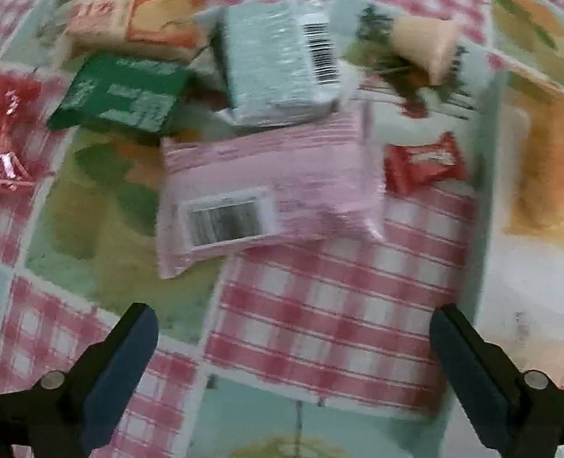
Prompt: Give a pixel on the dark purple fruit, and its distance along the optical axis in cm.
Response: dark purple fruit not visible

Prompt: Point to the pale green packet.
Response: 279,62

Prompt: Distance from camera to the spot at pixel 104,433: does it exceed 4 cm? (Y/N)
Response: Y

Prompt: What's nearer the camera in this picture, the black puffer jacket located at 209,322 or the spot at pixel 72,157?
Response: not in the image

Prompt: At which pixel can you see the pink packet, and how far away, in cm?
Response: 270,190, 13.4 cm

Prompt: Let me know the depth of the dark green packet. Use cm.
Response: 15.5

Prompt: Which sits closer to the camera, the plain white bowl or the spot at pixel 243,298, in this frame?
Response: plain white bowl not found

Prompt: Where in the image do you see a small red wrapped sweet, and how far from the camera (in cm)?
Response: 426,164, 16.7 cm

